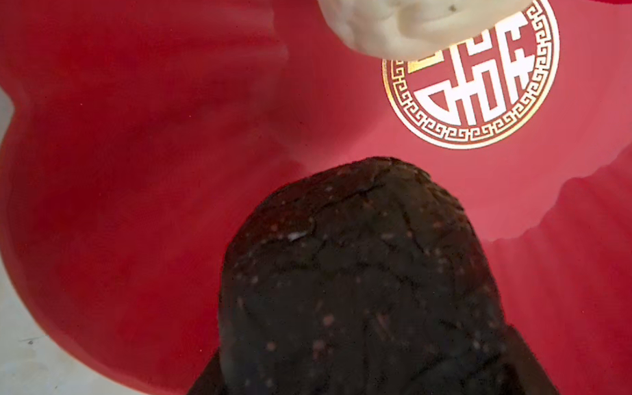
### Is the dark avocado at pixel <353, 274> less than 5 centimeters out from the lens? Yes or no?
no

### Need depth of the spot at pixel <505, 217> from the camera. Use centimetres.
17.3 centimeters

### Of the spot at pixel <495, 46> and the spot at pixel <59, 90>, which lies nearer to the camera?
the spot at pixel <59, 90>

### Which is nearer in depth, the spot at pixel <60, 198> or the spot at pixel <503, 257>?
the spot at pixel <60, 198>

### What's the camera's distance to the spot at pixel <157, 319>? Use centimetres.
14.1 centimeters

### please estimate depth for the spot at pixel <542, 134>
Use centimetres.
15.7 centimeters

